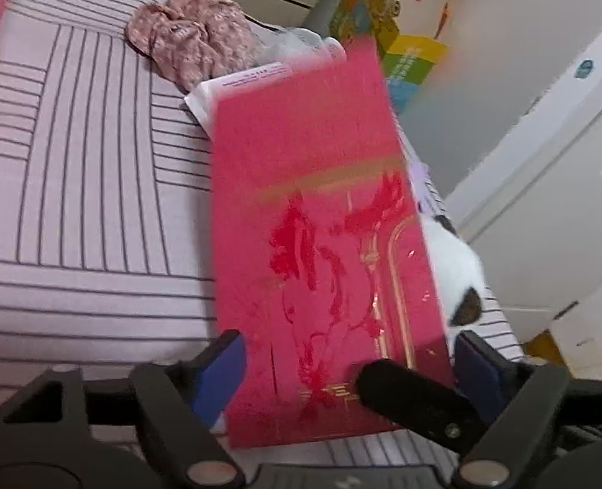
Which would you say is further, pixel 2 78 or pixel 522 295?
pixel 522 295

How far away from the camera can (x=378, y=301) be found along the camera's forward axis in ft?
0.56

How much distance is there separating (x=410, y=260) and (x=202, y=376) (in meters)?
0.09

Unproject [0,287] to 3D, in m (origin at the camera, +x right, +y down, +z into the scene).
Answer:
(-0.120, 0.018, 0.156)

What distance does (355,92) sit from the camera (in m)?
0.21

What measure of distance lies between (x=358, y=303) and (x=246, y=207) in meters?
0.07

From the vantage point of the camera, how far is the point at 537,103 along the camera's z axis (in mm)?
602

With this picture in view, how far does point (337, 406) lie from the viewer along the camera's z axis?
162 millimetres

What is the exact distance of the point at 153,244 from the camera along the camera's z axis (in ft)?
0.70

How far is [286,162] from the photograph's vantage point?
205 millimetres

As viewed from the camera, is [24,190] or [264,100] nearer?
[24,190]

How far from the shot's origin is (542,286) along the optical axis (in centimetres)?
115.9

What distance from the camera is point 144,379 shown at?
9.5cm

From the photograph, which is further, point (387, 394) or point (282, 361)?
point (282, 361)

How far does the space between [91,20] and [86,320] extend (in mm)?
240

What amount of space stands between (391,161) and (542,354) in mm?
1636

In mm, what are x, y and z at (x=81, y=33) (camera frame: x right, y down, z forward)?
(-157, -145, 275)

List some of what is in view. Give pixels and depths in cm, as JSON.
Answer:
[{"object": "red envelope", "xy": [322, 251], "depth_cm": 18.5}]
